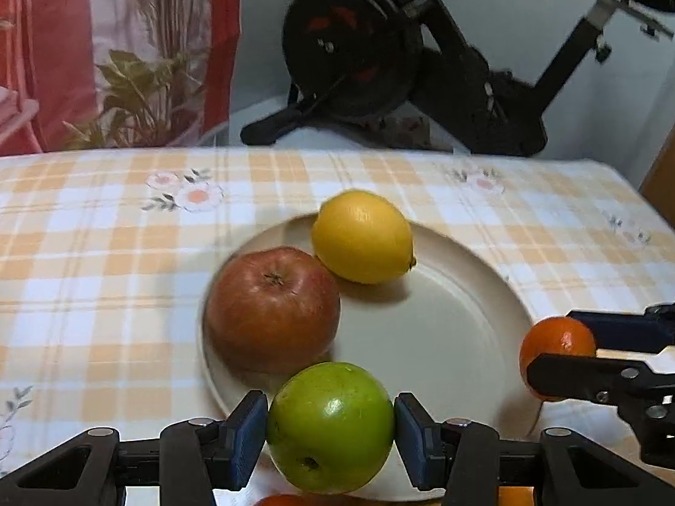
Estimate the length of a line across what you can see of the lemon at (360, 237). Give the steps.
Physical size ≈ 6.3 cm
Endpoints: (329, 199), (396, 280)
Apparent size = sqrt((396 - 329)^2 + (280 - 199)^2) = 105 px
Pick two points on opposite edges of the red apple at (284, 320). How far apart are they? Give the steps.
Physical size ≈ 6.6 cm
Endpoints: (205, 298), (335, 335)
Apparent size = sqrt((335 - 205)^2 + (335 - 298)^2) = 135 px
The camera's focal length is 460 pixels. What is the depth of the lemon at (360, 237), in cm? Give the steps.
Distance from the camera = focal length * physical size / apparent size = 460 * 6.3 / 105 = 27.6 cm
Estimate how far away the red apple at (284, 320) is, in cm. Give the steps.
Distance from the camera = focal length * physical size / apparent size = 460 * 6.6 / 135 = 22.5 cm
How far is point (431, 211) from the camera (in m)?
0.374
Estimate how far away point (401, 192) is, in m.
0.387
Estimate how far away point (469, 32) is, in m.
1.210
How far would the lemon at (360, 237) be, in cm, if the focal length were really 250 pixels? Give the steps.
Distance from the camera = focal length * physical size / apparent size = 250 * 6.3 / 105 = 15.0 cm
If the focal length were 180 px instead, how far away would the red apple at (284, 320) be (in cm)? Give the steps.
Distance from the camera = focal length * physical size / apparent size = 180 * 6.6 / 135 = 8.8 cm
